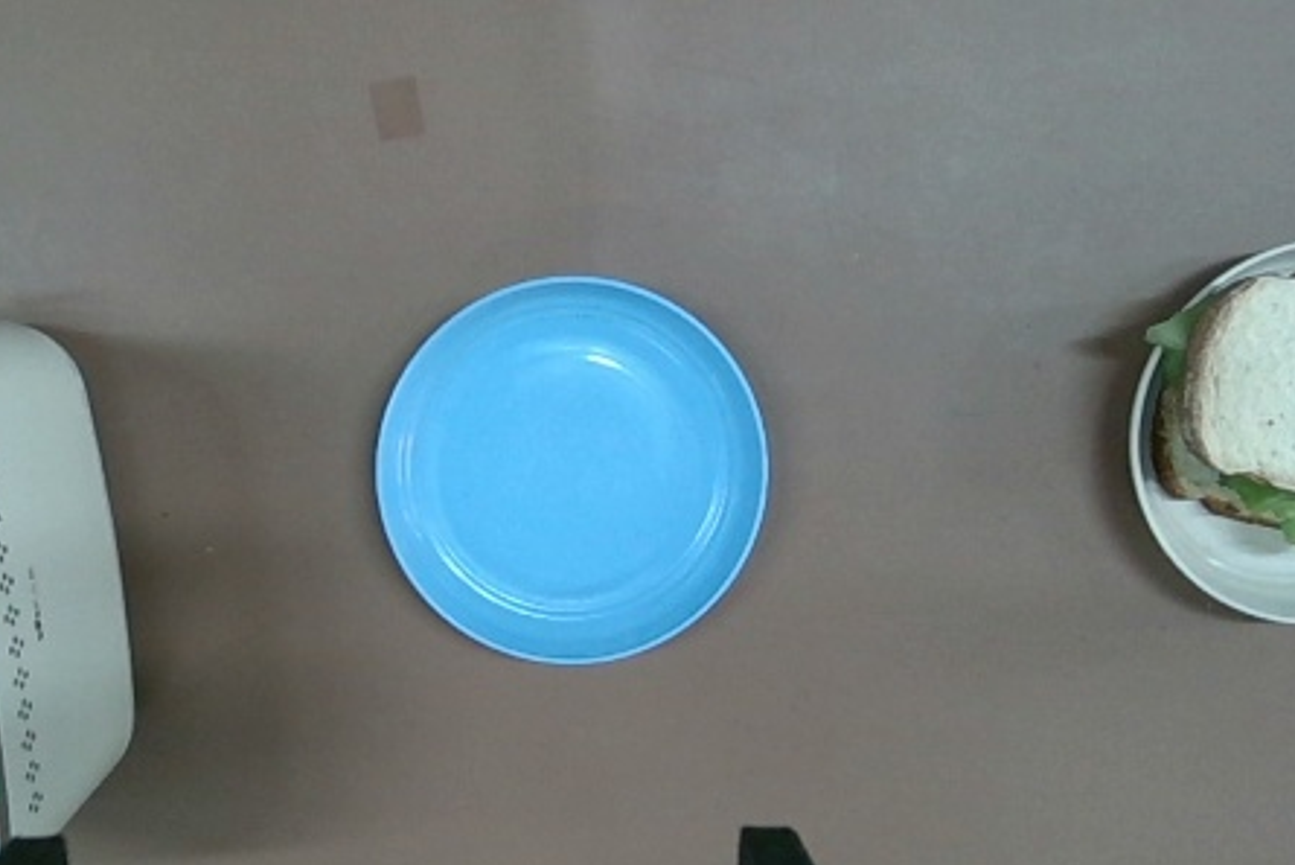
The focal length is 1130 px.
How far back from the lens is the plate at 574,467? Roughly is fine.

Approximately 59 centimeters.

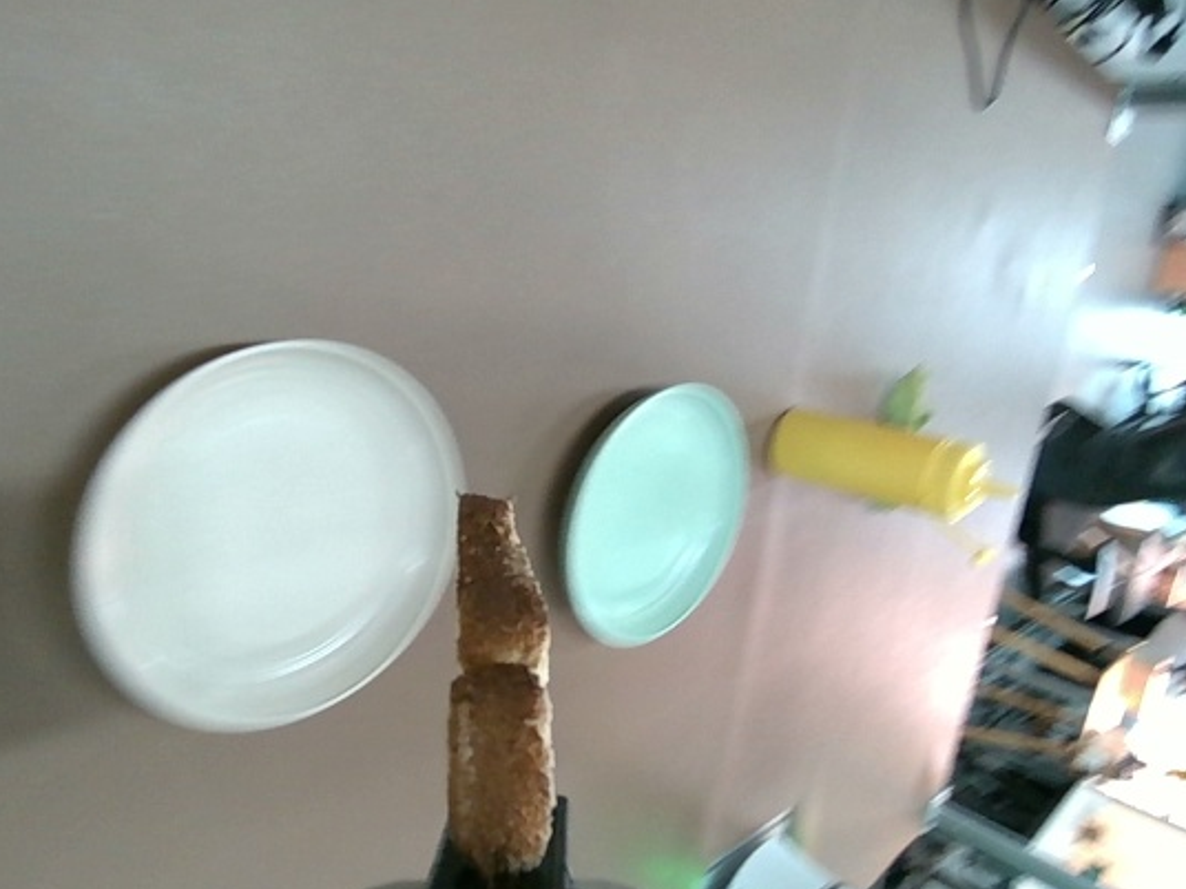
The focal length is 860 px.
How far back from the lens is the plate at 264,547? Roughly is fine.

Approximately 42 centimeters.

